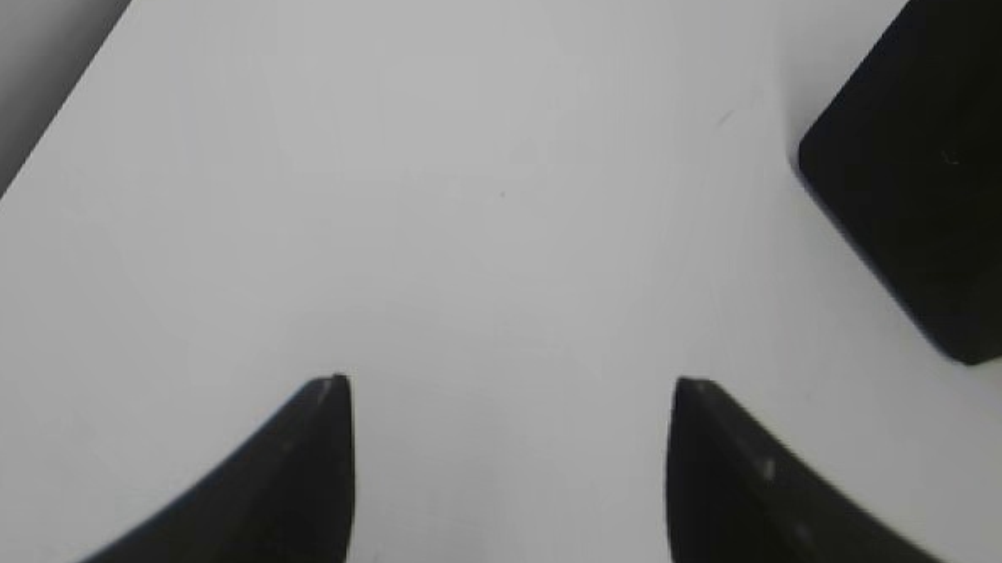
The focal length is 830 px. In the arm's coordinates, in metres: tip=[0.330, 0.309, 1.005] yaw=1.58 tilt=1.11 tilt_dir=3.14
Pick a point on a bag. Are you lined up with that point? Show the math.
Bag: at (942, 163)
Going straight down, the gripper lands: below the image
Gap right in the image: about 0.213 m
Gap up in the image: about 0.230 m
Image right, in the arm's axes = (cos(yaw), sin(yaw)) = (cos(1.58), sin(1.58)) = (-0.009, 1.000)
Image up, in the arm's axes = (-sin(yaw), cos(yaw)) = (-1.000, -0.009)
Move = gap right * image right + gap up * image up = 0.213 * (-0.009, 1.000) + 0.230 * (-1.000, -0.009) = (-0.232, 0.211) m
Goal = tip + move = (0.330, 0.309) + (-0.232, 0.211) = (0.098, 0.520) m
Length of the move = sqrt((-0.232)^2 + 0.211^2) = 0.314 m
Lined up (within 0.02 m)? 0.314 >= 0.02, so no
